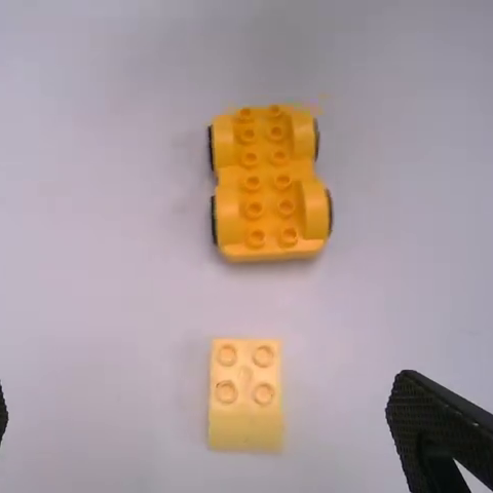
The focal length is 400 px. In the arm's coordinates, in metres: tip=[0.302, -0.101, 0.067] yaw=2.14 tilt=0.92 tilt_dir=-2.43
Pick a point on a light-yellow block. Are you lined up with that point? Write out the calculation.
Light-yellow block: pixel (245, 394)
Spot straight below the gripper: (232, 416)
Offset right in the picture ≈ 0.006 m
Offset up in the picture ≈ 0.009 m
Picture right, in the arm's axes = (cos(yaw), sin(yaw)) = (cos(2.14), sin(2.14)) = (-0.539, 0.842)
Picture up, in the arm's axes = (-sin(yaw), cos(yaw)) = (-0.842, -0.539)
Move = offset right × picture right + offset up × picture up = 0.006 × (-0.539, 0.842) + 0.009 × (-0.842, -0.539) = (-0.011, 0.000) m
Target = tip + move = (0.302, -0.101) + (-0.011, 0.000) = (0.291, -0.101) m
Distance to move = √((-0.011)² + 0.000²) = 0.011 m
Lined up (within 0.02 m)? 0.011 < 0.02, so yes
